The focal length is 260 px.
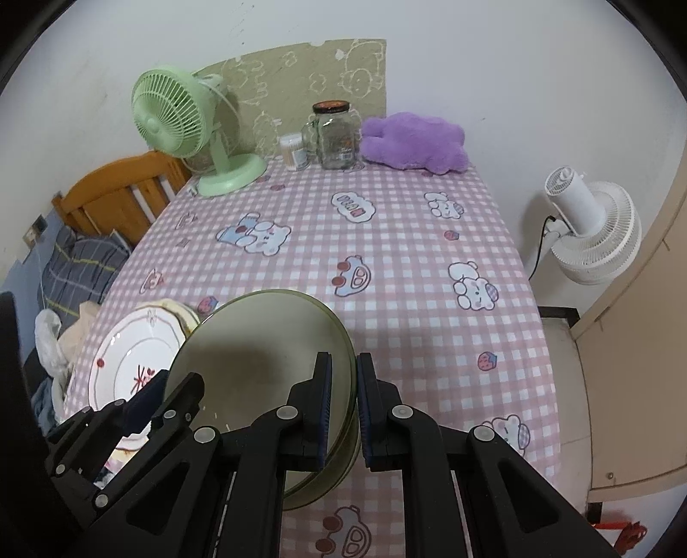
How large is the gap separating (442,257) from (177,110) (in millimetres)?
482

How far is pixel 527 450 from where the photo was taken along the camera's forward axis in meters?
0.184

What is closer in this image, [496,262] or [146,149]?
[496,262]

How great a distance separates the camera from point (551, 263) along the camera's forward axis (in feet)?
2.518

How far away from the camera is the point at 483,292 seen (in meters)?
0.303

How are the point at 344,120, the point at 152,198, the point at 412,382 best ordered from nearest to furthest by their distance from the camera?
the point at 412,382 → the point at 344,120 → the point at 152,198

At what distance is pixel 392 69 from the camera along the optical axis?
38.9 centimetres

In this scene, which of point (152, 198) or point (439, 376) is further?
point (152, 198)

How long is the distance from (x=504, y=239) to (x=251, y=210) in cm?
43.2

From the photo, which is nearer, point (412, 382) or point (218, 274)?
point (412, 382)

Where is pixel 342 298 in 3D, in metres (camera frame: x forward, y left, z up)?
(0.314, -0.001, -0.005)

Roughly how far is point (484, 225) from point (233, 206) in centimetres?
45.1

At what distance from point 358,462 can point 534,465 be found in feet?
0.608

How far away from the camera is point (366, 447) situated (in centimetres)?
6.8

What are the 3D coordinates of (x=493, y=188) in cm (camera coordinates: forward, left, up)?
(57.7, -40.3, 28.1)

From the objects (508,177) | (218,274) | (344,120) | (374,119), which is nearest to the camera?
(218,274)

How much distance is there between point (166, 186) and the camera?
65.8 centimetres

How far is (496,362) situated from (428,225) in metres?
0.226

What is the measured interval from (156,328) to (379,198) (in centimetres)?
39.3

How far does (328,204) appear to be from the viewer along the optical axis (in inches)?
16.82

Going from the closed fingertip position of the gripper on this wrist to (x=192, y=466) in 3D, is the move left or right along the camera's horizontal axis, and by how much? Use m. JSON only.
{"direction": "left", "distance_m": 0.040}

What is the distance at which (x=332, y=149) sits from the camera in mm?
462

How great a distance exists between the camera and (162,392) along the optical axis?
13.1 cm

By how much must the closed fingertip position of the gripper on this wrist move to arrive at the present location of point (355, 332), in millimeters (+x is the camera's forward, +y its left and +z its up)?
(157, -14, -5)

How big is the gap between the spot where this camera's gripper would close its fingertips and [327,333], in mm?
19

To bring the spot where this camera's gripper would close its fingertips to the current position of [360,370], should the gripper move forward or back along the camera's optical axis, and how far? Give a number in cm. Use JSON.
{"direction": "back", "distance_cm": 2.3}

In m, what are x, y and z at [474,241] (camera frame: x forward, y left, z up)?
(0.358, -0.201, 0.079)
